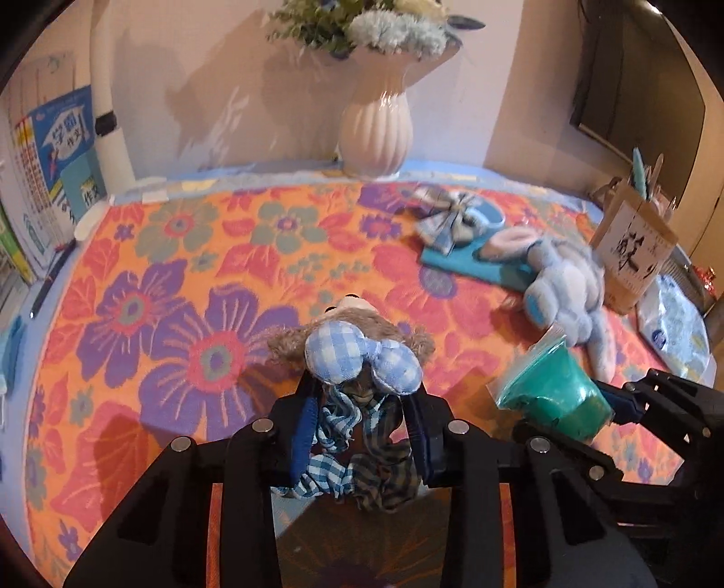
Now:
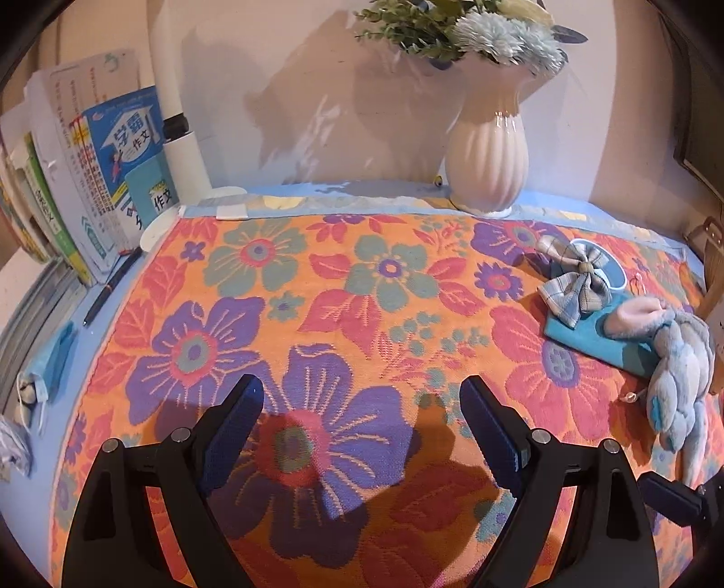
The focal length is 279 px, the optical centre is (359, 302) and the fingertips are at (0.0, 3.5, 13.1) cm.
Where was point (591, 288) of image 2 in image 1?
[463, 222]
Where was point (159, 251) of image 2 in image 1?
[95, 236]
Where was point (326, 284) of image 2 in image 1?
[235, 241]
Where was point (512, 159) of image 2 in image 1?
[395, 132]
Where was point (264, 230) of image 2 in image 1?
[183, 208]
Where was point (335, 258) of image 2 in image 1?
[243, 222]
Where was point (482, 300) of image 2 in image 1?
[364, 240]
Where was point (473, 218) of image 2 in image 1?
[361, 182]
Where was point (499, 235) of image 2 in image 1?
[384, 193]
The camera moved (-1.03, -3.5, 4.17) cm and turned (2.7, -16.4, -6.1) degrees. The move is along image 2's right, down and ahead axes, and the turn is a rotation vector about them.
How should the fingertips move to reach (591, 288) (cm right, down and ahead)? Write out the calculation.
In image 1: (463, 222)
Lens distortion: too large to triangulate
Depth by eye ≈ 14.6 cm
Right of the camera ≈ 16.5 cm
Down from the camera ≈ -1.0 cm
From the fingertips = (right, down, depth) − fingertips = (16.5, -1.0, 14.6) − (0.0, 3.5, 13.1) = (16.5, -4.5, 1.5) cm
Between the fingers? no
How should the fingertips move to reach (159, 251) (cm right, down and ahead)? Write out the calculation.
In image 1: (95, 236)
Lens distortion: too large to triangulate
Depth by eye ≈ 21.8 cm
Right of the camera ≈ -19.5 cm
Down from the camera ≈ -5.0 cm
From the fingertips = (right, down, depth) − fingertips = (-19.5, -5.0, 21.8) − (0.0, 3.5, 13.1) = (-19.5, -8.5, 8.7) cm
Between the fingers? no
